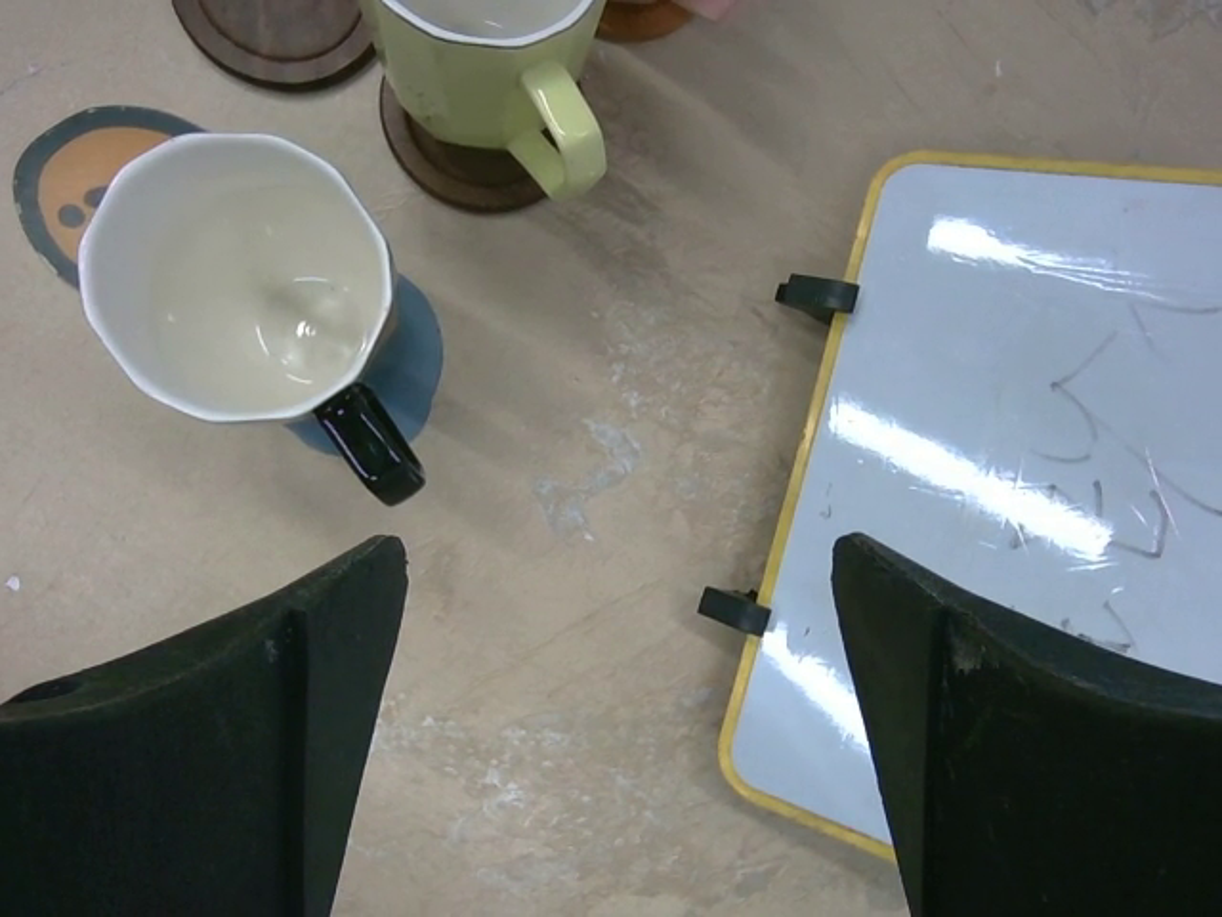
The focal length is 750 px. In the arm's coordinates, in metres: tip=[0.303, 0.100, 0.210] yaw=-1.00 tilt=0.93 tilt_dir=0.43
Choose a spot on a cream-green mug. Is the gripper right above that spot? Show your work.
Cream-green mug: pixel (485, 71)
Going straight down, the gripper lands at: (545, 512)
Gap right in the image ≈ -0.026 m
Gap up in the image ≈ 0.143 m
Image right, in the arm's axes = (cos(yaw), sin(yaw)) = (cos(-1.00), sin(-1.00)) = (0.540, -0.841)
Image up, in the arm's axes = (-sin(yaw), cos(yaw)) = (0.841, 0.540)
Move = gap right · image right + gap up · image up = -0.026 · (0.540, -0.841) + 0.143 · (0.841, 0.540) = (0.106, 0.099) m
New position = tip + move = (0.303, 0.100) + (0.106, 0.099) = (0.409, 0.199) m
Distance to move = √(0.106² + 0.099²) = 0.145 m
Lined up (within 0.02 m)? 0.145 ≥ 0.02, so no
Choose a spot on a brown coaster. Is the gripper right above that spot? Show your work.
Brown coaster: pixel (472, 180)
Going straight down, the gripper lands at: (545, 512)
Gap right in the image ≈ -0.032 m
Gap up in the image ≈ 0.146 m
Image right, in the arm's axes = (cos(yaw), sin(yaw)) = (cos(-1.00), sin(-1.00)) = (0.540, -0.841)
Image up, in the arm's axes = (-sin(yaw), cos(yaw)) = (0.841, 0.540)
Move = gap right · image right + gap up · image up = -0.032 · (0.540, -0.841) + 0.146 · (0.841, 0.540) = (0.106, 0.106) m
New position = tip + move = (0.303, 0.100) + (0.106, 0.106) = (0.409, 0.206) m
Distance to move = √(0.106² + 0.106²) = 0.150 m
Lined up (within 0.02 m)? 0.150 ≥ 0.02, so no
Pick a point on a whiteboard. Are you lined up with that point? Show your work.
Whiteboard: pixel (1020, 415)
Going straight down, the gripper lands at: (545, 512)
Gap right in the image ≈ 0.190 m
Gap up in the image ≈ 0.039 m
Image right, in the arm's axes = (cos(yaw), sin(yaw)) = (cos(-1.00), sin(-1.00)) = (0.540, -0.841)
Image up, in the arm's axes = (-sin(yaw), cos(yaw)) = (0.841, 0.540)
Move = gap right · image right + gap up · image up = 0.190 · (0.540, -0.841) + 0.039 · (0.841, 0.540) = (0.135, -0.139) m
New position = tip + move = (0.303, 0.100) + (0.135, -0.139) = (0.438, -0.039) m
Distance to move = √(0.135² + (-0.139)²) = 0.194 m
Lined up (within 0.02 m)? 0.194 ≥ 0.02, so no
